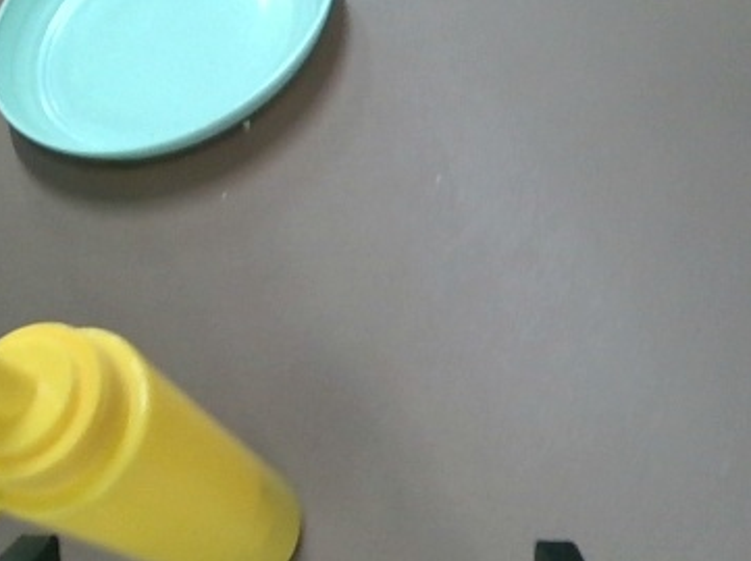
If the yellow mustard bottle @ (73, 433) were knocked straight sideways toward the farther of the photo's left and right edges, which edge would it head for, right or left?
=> Right
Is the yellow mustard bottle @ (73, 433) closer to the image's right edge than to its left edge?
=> No
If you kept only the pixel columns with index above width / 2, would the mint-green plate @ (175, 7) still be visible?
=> No
